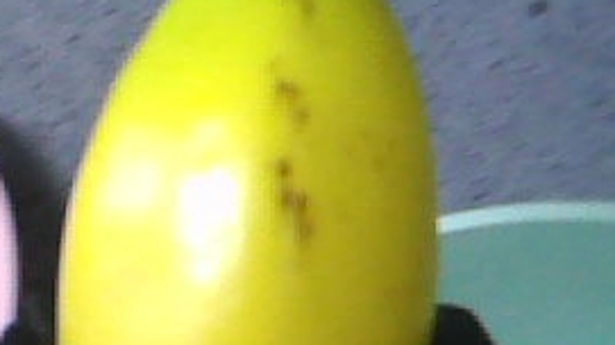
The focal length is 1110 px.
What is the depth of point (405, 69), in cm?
9.6
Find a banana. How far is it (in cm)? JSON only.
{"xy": [246, 273], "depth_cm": 8.5}
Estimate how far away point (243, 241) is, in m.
0.09
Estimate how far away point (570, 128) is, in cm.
31.9
